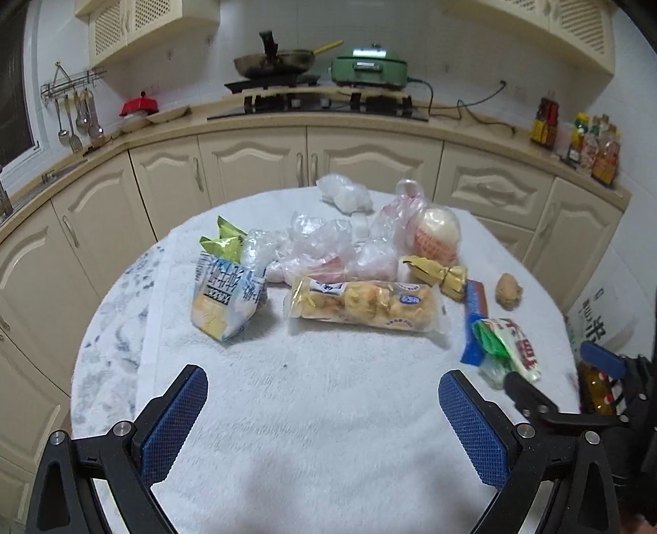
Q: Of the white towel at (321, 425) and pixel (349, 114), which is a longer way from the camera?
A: Pixel (349, 114)
